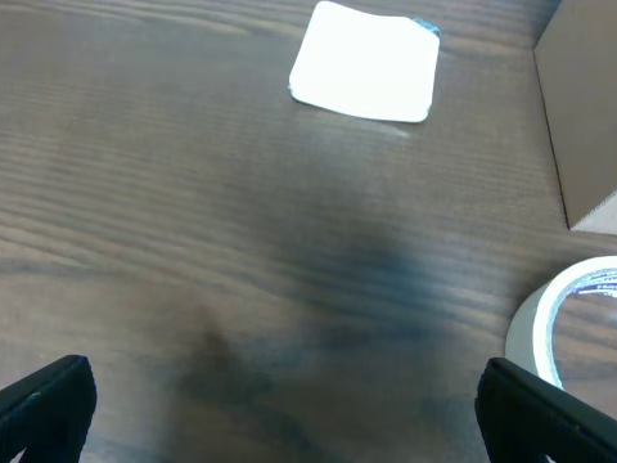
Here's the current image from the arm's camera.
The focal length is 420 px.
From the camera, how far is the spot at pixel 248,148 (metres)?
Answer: Depth: 0.229 m.
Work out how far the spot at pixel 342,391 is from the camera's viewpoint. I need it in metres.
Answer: It's 0.172 m away.
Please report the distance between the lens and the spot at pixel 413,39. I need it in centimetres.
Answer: About 26.3 cm from the camera.
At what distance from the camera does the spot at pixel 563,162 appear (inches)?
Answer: That's 8.9 in.
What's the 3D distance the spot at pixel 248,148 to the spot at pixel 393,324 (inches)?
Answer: approx 4.7 in
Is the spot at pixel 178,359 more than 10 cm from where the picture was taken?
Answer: yep
